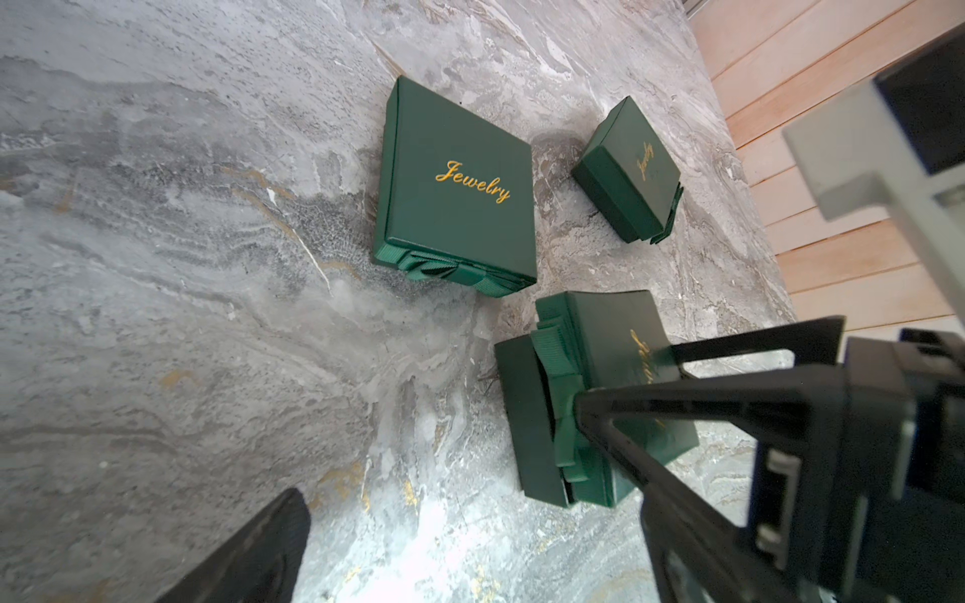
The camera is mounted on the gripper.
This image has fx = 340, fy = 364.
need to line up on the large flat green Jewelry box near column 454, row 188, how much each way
That's 0.9 centimeters to the left and 6.3 centimeters up.
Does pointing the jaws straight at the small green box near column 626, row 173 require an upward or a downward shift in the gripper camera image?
Go up.
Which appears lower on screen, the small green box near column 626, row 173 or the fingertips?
In the image, the fingertips appear lower than the small green box near column 626, row 173.
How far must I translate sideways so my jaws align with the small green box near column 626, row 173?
11.6 centimeters to the right, roughly.
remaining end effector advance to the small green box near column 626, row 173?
That'd be 20.9 centimeters.
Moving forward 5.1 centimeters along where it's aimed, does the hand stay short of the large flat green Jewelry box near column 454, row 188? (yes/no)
Yes.
